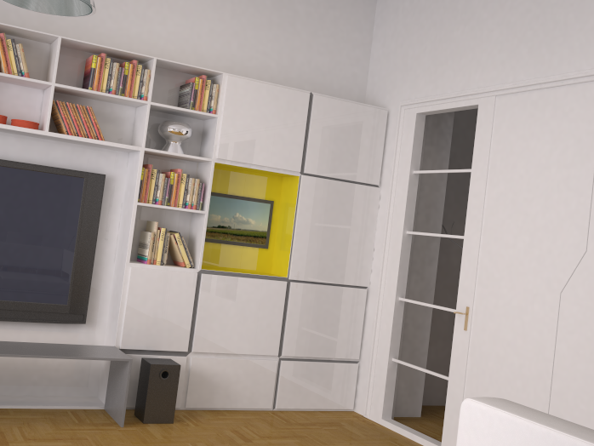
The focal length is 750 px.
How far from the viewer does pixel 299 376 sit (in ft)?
19.4

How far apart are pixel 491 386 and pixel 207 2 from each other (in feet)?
11.5

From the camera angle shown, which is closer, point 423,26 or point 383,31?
point 423,26

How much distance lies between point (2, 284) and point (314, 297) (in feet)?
7.61

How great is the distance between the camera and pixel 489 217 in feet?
16.7

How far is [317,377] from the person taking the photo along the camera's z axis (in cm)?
600

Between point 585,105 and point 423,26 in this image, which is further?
point 423,26

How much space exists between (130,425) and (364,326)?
7.00 feet

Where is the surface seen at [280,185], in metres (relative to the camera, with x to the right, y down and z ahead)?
(-0.14, -0.31, 6.10)

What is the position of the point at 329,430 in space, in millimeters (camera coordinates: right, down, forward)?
(231, 1479, 5471)

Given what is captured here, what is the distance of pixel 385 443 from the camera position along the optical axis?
5327mm

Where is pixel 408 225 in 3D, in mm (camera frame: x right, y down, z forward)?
(859, 15, 5895)

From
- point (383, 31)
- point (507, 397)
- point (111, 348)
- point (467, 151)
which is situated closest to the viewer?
point (507, 397)

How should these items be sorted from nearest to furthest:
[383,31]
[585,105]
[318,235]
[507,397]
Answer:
[585,105] → [507,397] → [318,235] → [383,31]

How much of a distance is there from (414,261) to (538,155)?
1.72m

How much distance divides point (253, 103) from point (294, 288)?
1.46m

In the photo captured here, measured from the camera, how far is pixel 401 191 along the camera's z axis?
234 inches

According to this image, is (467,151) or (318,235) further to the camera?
(467,151)

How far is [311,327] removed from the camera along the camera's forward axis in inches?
234

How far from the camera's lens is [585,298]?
14.2ft

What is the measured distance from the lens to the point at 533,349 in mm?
4631

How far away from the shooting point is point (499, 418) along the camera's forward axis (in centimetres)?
259

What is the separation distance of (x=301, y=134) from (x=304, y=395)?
2027mm
